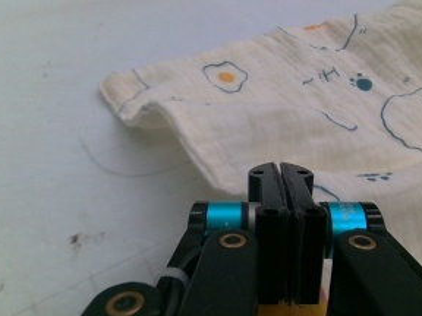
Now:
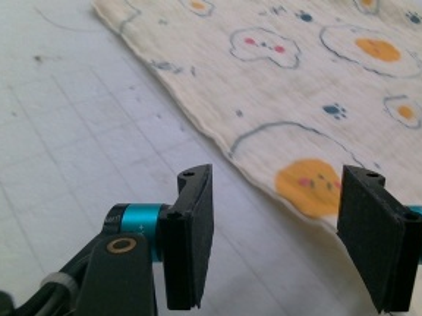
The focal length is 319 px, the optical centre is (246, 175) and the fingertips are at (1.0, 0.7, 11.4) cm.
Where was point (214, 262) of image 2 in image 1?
out of view
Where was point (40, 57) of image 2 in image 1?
[78, 238]
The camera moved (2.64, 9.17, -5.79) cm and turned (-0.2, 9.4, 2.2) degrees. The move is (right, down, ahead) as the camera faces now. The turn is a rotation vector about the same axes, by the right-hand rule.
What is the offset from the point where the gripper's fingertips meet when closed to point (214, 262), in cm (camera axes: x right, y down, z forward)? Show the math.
In image 1: out of view, so can't triangulate
Estimated depth ≈ 12.2 cm
Right of the camera = (x - centre x) · depth / focal length = (214 - 246) · 12.2 / 319 = -1.2 cm
Down from the camera = (y - centre y) · depth / focal length = (262 - 175) · 12.2 / 319 = 3.3 cm
Offset = (right, down, depth) - fingertips = (-1.2, 3.3, 12.2) - (1.0, 0.7, 11.4) = (-2.2, 2.6, 0.8) cm
Is that point where the fingertips would close? no
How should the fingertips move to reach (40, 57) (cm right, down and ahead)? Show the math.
In image 1: (78, 238)
Lens distortion: small
With the camera's turn undone = (78, 238) rotated by (0.2, -9.4, -2.2) degrees = (7, 252)
Parallax in y = 252 - 57 = 195 px
Pixels from centre = 252 - 175 = 77 px
Depth = (focal length · move down - pixels from centre · move ahead) / parallax = (319 · 9.17 - 77 · (-5.79)) / 195 = (2925.23 - (-445.83)) / 195 = 3371.06 / 195 = 17.3 cm
Right of the camera ≈ -11.3 cm
Down from the camera ≈ -6.5 cm
Offset = (right, down, depth) - fingertips = (-11.3, -6.5, 17.3) - (1.0, 0.7, 11.4) = (-12.3, -7.2, 5.9) cm
Is that point where the fingertips would close? no
